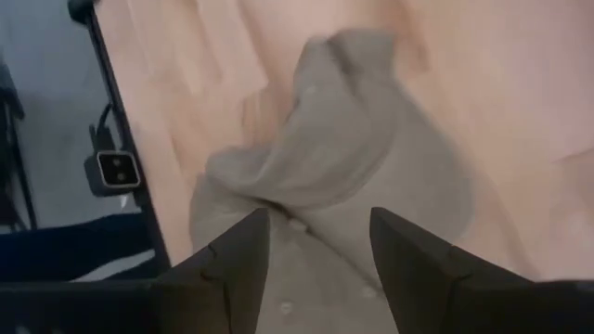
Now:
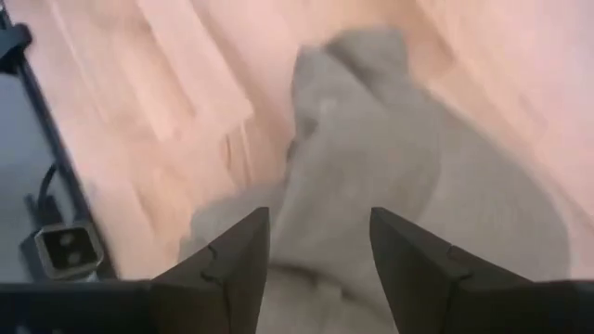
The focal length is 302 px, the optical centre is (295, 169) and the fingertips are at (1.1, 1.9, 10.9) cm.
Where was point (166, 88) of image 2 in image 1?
[202, 54]
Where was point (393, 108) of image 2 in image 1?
[362, 98]
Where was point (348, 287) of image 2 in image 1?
[312, 228]
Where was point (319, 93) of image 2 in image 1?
[309, 79]
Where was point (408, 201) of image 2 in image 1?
[358, 169]
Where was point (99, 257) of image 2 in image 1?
[138, 180]
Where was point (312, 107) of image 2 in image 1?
[302, 89]
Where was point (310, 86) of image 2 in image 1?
[305, 72]
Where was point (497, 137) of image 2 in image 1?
[447, 131]
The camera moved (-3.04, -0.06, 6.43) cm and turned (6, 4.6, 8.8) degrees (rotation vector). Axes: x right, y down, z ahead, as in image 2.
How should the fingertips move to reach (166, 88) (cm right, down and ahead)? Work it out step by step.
In image 1: (202, 54)
Lens distortion: small
Without the rotation = (202, 54) rotated by (-6, -4.6, -8.8) degrees = (164, 103)
Parallax in y = 103 - 88 = 15 px
Pixels from centre = 103 - 169 = -66 px
Depth = (focal length * move down - pixels from centre * move ahead) / parallax = (302 * (-0.06) - (-66) * 6.43) / 15 = (-18.12 - (-424.38)) / 15 = 406.26 / 15 = 27.1 cm
Right of the camera = (x - centre x) * depth / focal length = (166 - 295) * 27.1 / 302 = -11.6 cm
Down from the camera = (y - centre y) * depth / focal length = (88 - 169) * 27.1 / 302 = -7.3 cm
From the fingertips = (right, down, depth) - fingertips = (-11.6, -7.3, 27.1) - (1.1, 1.9, 10.9) = (-12.7, -9.2, 16.2) cm
Is that point where the fingertips would close? no
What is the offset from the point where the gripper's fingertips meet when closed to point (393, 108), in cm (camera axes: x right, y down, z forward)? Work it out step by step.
In image 1: (362, 98)
Lens distortion: small
Without the rotation = (362, 98) rotated by (-6, -4.6, -8.8) degrees = (327, 124)
Parallax in x = 327 - 393 = -66 px
Pixels from centre = 327 - 295 = 32 px
Depth = (focal length * move right - pixels from centre * move ahead) / parallax = (302 * (-3.04) - 32 * 6.43) / (-66) = (-918.08 - 205.76) / (-66) = -1123.84 / (-66) = 17.0 cm
Right of the camera = (x - centre x) * depth / focal length = (393 - 295) * 17.0 / 302 = 5.5 cm
Down from the camera = (y - centre y) * depth / focal length = (108 - 169) * 17.0 / 302 = -3.4 cm
From the fingertips = (right, down, depth) - fingertips = (5.5, -3.4, 17.0) - (1.1, 1.9, 10.9) = (4.4, -5.3, 6.1) cm
Is that point where the fingertips would close? no
